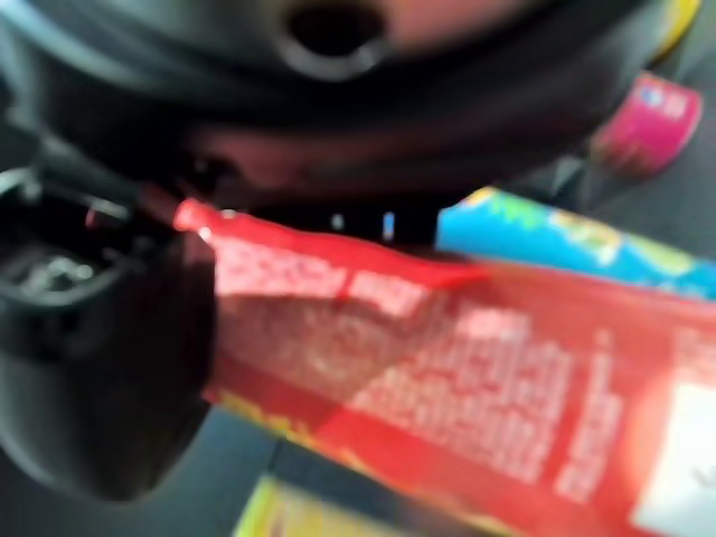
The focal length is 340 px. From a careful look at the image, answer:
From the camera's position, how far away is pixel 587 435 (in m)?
0.072

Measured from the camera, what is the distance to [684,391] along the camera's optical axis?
6.9 cm

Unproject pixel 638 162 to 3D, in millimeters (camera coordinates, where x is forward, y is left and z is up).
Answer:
(246, -206, 86)

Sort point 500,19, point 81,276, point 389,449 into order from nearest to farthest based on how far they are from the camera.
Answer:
point 500,19, point 81,276, point 389,449

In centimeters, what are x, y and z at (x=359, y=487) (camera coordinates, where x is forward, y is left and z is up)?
(12.8, -0.1, -7.8)

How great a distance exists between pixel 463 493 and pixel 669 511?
0.133 ft

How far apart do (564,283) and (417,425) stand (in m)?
0.050

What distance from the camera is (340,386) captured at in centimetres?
8.6

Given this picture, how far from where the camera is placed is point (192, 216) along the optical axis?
90mm

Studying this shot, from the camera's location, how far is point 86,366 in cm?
5.8

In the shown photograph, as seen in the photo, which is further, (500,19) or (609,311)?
(609,311)

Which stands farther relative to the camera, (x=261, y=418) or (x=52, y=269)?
(x=261, y=418)

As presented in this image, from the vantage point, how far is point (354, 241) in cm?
9.0

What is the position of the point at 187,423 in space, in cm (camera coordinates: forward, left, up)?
(9.1, 4.6, -3.9)

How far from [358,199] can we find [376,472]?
0.211 feet

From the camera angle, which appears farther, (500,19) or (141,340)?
(141,340)

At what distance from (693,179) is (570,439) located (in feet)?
0.821

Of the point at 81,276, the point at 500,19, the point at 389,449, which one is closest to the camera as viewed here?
the point at 500,19

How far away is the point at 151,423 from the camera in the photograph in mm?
80

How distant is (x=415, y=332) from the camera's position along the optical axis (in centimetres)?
8.4

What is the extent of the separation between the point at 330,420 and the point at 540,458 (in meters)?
0.049

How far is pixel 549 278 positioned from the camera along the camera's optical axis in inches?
3.32

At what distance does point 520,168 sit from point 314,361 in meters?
0.064
